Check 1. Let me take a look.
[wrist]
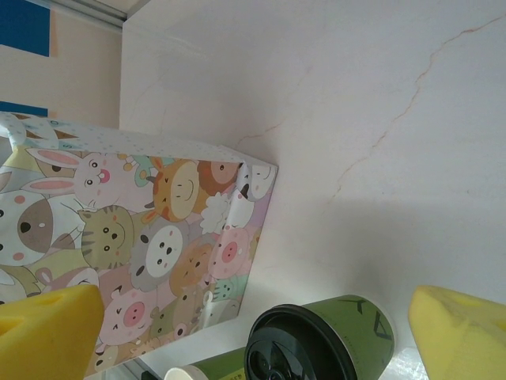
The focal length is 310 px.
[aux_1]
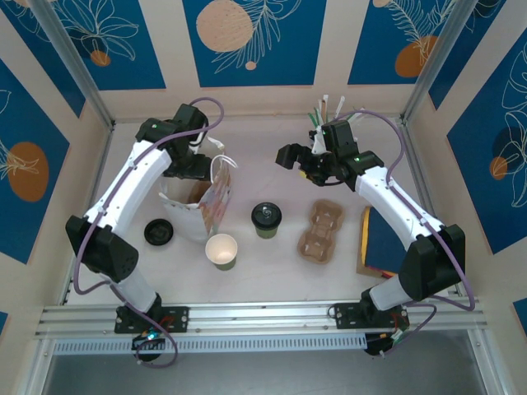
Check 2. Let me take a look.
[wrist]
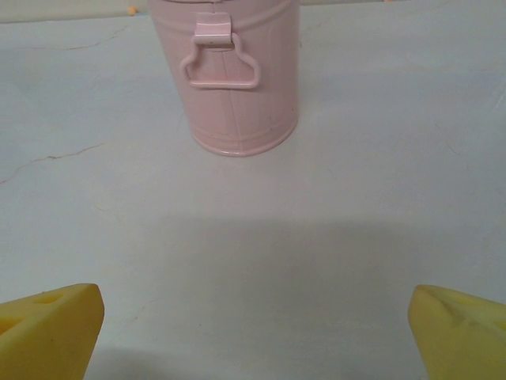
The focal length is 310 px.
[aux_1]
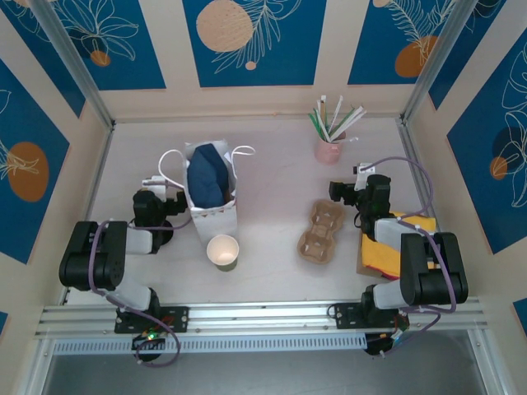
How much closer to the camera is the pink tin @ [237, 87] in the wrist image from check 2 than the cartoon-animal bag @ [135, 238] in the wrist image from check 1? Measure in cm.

7.7 cm

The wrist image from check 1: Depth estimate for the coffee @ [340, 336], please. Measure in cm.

20.5 cm

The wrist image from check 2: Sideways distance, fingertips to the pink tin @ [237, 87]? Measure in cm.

1.1 cm left

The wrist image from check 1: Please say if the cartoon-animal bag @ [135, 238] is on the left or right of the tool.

left

